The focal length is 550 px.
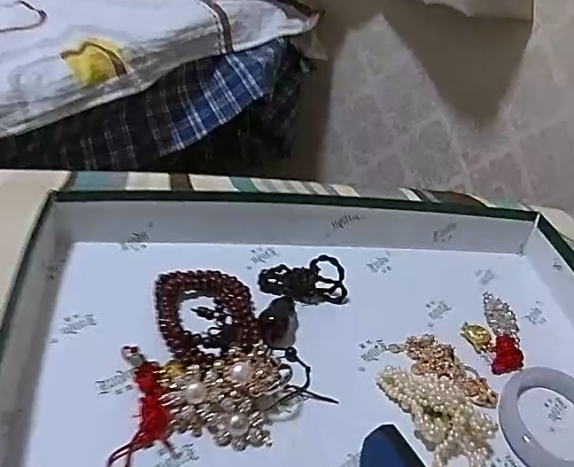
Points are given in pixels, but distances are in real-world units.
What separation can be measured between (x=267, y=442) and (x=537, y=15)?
78.8cm

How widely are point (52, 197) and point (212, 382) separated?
15.1 cm

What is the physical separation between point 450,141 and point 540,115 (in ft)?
0.571

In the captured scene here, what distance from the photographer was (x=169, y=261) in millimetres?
304

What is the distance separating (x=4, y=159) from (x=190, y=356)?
45.8cm

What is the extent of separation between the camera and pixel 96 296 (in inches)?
10.62

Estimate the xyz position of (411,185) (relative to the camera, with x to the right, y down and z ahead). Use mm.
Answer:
(233, -90, 994)

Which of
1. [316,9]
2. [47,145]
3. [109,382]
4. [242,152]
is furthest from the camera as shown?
[242,152]

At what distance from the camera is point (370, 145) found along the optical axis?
39.78 inches

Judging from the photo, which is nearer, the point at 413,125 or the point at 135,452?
the point at 135,452

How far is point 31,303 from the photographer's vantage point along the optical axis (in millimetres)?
237

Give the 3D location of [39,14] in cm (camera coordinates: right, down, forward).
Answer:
(-33.3, -32.2, 67.5)

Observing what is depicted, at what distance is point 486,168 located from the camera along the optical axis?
89.0 centimetres

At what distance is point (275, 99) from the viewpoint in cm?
101.3

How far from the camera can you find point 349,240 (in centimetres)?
34.3

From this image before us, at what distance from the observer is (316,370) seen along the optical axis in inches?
10.03

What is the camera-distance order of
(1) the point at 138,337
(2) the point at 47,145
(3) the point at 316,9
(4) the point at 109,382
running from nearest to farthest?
(4) the point at 109,382 < (1) the point at 138,337 < (2) the point at 47,145 < (3) the point at 316,9

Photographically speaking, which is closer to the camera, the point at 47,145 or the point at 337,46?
the point at 47,145

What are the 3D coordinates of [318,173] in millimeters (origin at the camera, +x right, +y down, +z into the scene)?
(66, -122, 1107)

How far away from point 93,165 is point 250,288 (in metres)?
0.502

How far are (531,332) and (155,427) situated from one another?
0.229m

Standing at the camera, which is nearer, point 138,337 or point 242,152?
point 138,337

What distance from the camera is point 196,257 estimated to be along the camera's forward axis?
312 millimetres
